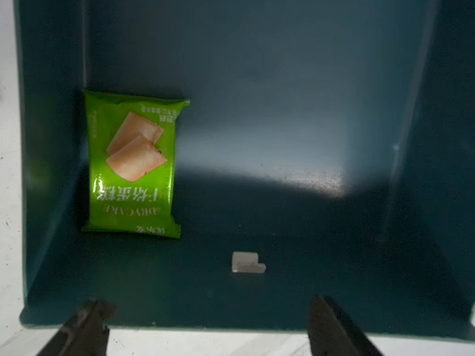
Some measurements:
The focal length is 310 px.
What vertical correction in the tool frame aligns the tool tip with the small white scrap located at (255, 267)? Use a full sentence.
The TCP, moving up or down in the end effector's frame to center on the small white scrap located at (255, 267), needs to go 1.6 in down.
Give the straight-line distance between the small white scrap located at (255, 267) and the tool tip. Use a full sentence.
The small white scrap located at (255, 267) sits 2.8 in from the gripper's fingertips.
